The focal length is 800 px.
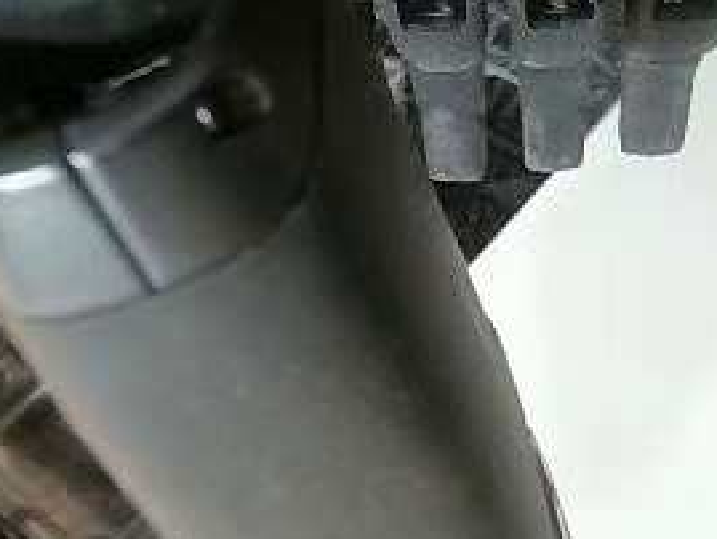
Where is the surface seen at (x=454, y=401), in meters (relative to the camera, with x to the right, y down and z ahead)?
(0.008, 0.012, 0.070)

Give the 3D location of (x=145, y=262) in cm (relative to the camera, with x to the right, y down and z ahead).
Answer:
(-1.4, 0.0, 5.6)

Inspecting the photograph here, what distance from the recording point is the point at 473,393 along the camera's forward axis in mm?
72

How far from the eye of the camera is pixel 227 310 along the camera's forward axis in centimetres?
5.8

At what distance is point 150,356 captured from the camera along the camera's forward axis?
0.196ft

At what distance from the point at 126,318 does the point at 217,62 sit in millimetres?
18

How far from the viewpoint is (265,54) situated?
0.185 feet

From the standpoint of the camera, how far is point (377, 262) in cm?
6.3

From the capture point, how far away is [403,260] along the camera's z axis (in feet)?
0.214

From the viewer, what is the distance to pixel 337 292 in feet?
0.200

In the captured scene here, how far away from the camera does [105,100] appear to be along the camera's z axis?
55mm

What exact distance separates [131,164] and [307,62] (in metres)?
0.014

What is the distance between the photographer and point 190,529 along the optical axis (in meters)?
0.071

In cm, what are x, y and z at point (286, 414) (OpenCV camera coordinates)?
(-0.5, 1.1, 6.3)
